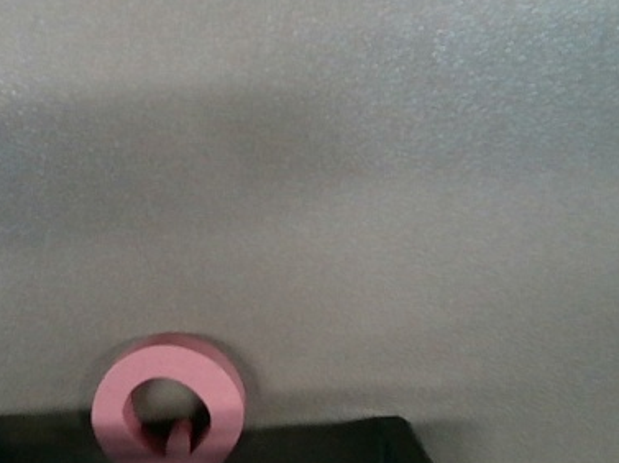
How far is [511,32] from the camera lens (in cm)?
13.4

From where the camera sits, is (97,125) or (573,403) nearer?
(97,125)

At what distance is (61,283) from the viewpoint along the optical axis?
0.136 m

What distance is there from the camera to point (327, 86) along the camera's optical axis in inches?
5.21

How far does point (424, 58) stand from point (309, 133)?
2.8 cm

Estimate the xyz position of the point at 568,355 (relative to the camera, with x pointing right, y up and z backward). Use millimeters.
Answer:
(56, -27, -149)

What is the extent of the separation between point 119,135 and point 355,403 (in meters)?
0.079

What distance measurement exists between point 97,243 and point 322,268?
0.049 metres

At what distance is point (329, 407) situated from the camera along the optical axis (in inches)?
5.77

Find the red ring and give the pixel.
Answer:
(166,407)

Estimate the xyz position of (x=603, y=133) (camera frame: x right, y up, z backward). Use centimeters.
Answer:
(6.1, 2.1, -14.0)

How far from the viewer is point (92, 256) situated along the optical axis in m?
0.135

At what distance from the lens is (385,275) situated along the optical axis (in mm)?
141

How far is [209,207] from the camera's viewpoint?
13.5 cm

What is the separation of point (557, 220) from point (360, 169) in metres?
0.044

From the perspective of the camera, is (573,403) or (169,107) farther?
(573,403)

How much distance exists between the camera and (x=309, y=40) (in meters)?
0.130
